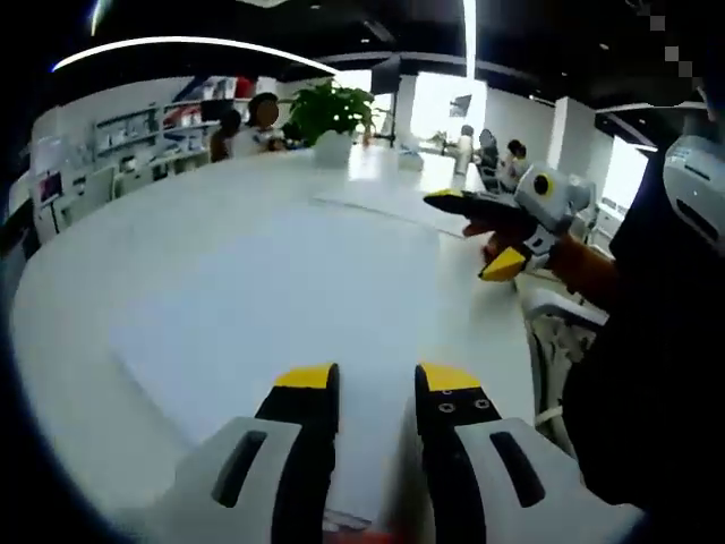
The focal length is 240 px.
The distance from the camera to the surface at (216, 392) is 10 cm.
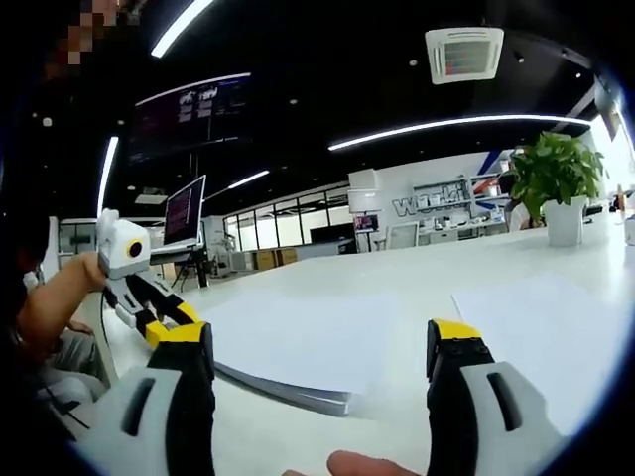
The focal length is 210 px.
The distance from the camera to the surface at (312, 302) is 37 cm.
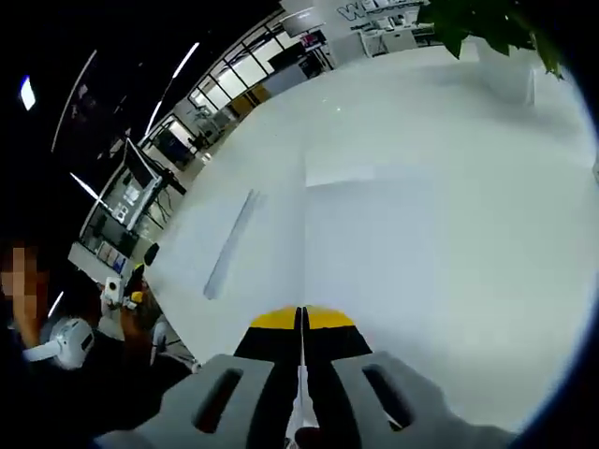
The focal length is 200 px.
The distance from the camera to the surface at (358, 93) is 44 cm.
